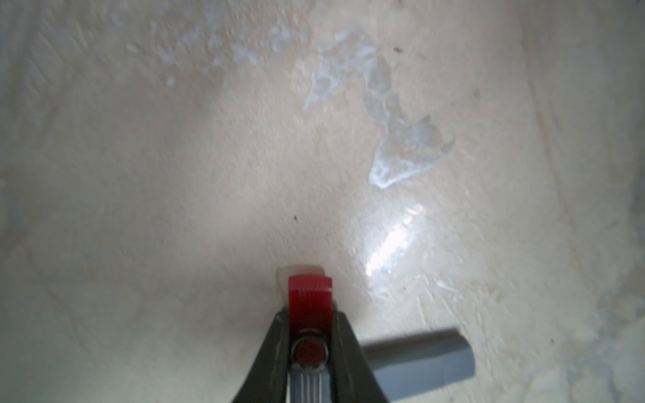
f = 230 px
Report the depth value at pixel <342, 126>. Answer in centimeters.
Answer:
7.9
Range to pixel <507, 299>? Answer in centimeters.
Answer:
9.3
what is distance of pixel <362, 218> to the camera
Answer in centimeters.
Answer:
8.4
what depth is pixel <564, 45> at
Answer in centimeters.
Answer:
7.7
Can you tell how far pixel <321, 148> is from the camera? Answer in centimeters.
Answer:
8.0
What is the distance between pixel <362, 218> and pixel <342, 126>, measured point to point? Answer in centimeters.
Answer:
3.2
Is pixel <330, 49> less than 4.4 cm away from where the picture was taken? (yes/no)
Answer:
no
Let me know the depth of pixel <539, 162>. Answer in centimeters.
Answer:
8.4
